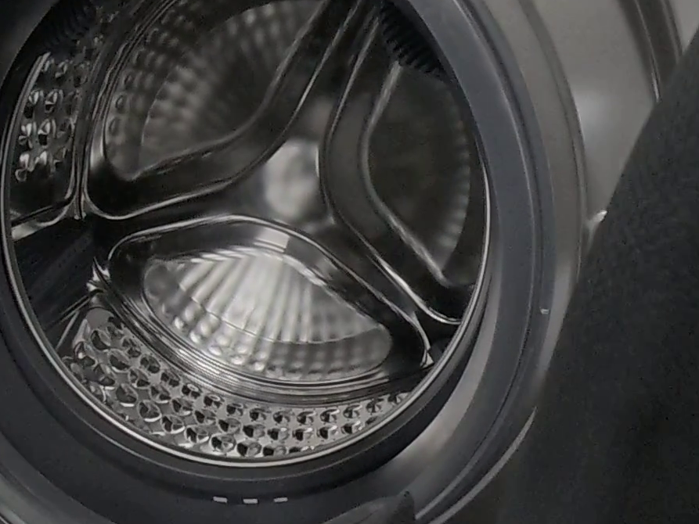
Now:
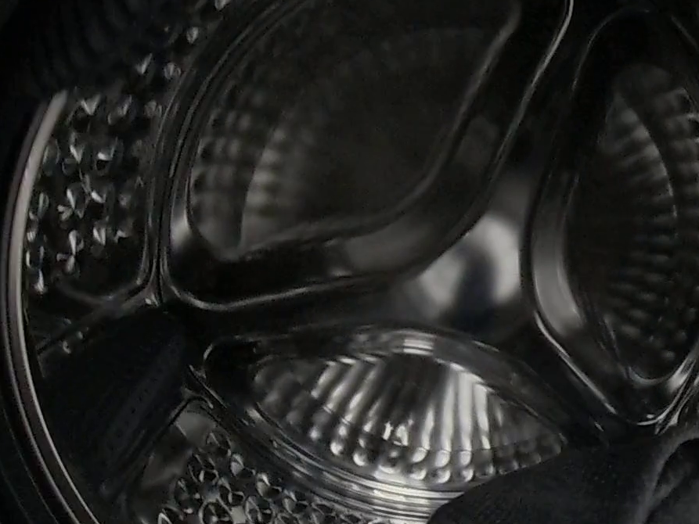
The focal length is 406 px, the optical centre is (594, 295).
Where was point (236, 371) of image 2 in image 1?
[131, 266]
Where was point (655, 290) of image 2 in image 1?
[456, 204]
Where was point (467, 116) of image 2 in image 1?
[291, 66]
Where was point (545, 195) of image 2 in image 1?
[346, 121]
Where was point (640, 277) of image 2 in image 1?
[440, 192]
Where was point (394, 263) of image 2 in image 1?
[239, 175]
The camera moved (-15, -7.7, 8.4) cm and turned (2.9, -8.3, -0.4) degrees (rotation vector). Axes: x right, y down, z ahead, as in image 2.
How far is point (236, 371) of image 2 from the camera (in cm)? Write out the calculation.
In image 1: (131, 266)
Lens distortion: too large to triangulate
Estimated depth ≈ 26.6 cm
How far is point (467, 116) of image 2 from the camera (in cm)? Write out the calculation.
In image 1: (291, 66)
Lens distortion: too large to triangulate
Estimated depth ≈ 25.8 cm
